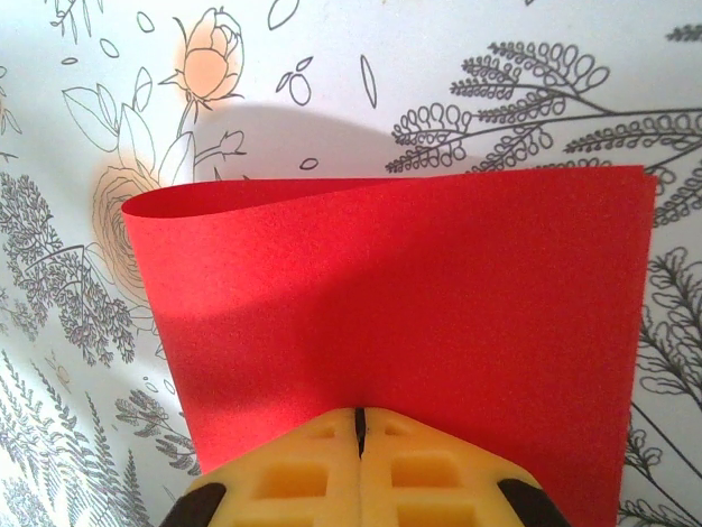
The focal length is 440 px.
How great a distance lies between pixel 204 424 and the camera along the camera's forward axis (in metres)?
0.112

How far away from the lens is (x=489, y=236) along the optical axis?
6.7 cm

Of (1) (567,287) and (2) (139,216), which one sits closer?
(1) (567,287)

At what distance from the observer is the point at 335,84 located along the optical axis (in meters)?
0.077

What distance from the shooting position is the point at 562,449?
74 millimetres

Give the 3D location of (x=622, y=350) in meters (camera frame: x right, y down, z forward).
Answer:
(0.040, 0.013, 0.063)

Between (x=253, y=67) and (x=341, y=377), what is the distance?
63mm

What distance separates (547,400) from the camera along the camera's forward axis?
7.2 cm

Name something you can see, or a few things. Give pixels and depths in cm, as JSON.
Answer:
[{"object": "paper", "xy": [419, 297], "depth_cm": 7.6}]

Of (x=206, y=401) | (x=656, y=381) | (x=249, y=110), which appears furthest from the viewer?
(x=206, y=401)

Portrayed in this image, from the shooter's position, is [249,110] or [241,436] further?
[241,436]

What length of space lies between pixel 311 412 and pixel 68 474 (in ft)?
0.572

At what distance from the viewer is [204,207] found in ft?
0.314

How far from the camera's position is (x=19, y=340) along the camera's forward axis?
0.189m

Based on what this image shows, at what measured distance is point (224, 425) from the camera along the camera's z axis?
0.109 m

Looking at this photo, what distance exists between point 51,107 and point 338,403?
0.388 ft

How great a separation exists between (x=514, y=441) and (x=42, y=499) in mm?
267

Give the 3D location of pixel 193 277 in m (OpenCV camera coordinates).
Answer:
(-0.036, 0.003, 0.100)
